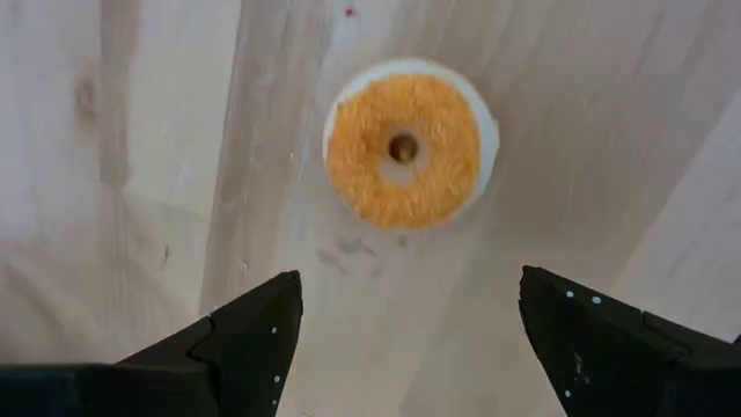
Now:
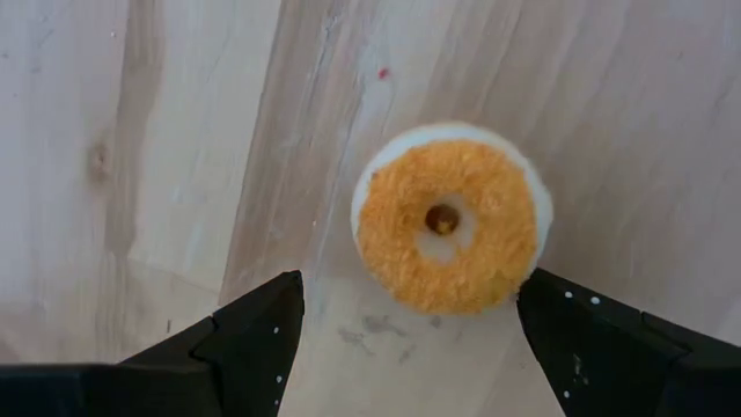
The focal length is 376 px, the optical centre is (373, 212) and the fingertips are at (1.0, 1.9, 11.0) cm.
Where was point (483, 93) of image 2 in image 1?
[441, 31]
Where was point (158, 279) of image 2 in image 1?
[152, 211]
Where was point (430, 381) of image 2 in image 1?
[396, 292]
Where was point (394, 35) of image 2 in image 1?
out of view
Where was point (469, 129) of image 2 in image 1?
[426, 64]
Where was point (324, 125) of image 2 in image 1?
[297, 62]
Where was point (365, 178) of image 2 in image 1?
[333, 110]
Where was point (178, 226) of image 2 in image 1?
[171, 161]
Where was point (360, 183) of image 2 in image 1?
[329, 115]
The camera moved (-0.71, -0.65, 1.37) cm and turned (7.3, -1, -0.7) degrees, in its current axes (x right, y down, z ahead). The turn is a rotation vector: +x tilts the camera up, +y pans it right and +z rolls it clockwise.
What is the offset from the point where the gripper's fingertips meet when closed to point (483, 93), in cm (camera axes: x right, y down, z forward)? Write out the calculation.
In image 1: (441, 31)
Lens distortion: small
Corrected for the turn = (441, 31) rotated by (-7.3, 1, 0.7) degrees = (446, 87)
Disparity in x = 446 − 483 = -37 px
Pixels from centre = 446 − 373 = 73 px
Depth = (focal length × move right − pixels from centre × move ahead) ÷ disparity = (376 × (-0.71) − 73 × 1.37) ÷ (-37) = (-266.96 − 100.01) ÷ (-37) = -366.97 ÷ (-37) = 9.9 cm
Right of the camera = (x − centre x) × depth ÷ focal length = (483 − 373) × 9.9 ÷ 376 = 2.9 cm
Down from the camera = (y − centre y) × depth ÷ focal length = (93 − 212) × 9.9 ÷ 376 = -3.1 cm
Offset = (right, down, depth) − fingertips = (2.9, -3.1, 9.9) − (1.0, 1.9, 11.0) = (1.9, -5.0, -1.1) cm
If I closed now, would that point be between the fingertips? no
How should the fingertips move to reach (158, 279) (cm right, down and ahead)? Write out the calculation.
In image 1: (152, 211)
Lens distortion: small
Corrected for the turn = (152, 211) rotated by (-7.3, 1, 0.7) degrees = (159, 256)
Disparity in y = 256 − 279 = -23 px
Pixels from centre = 256 − 212 = 44 px
Depth = (focal length × move down − pixels from centre × move ahead) ÷ disparity = (376 × (-0.65) − 44 × 1.37) ÷ (-23) = (-244.4 − 60.28) ÷ (-23) = -304.68 ÷ (-23) = 13.2 cm
Right of the camera = (x − centre x) × depth ÷ focal length = (158 − 373) × 13.2 ÷ 376 = -7.5 cm
Down from the camera = (y − centre y) × depth ÷ focal length = (279 − 212) × 13.2 ÷ 376 = 2.4 cm
Offset = (right, down, depth) − fingertips = (-7.5, 2.4, 13.2) − (1.0, 1.9, 11.0) = (-8.5, 0.5, 2.2) cm
If I closed now, would that point be between the fingertips? no
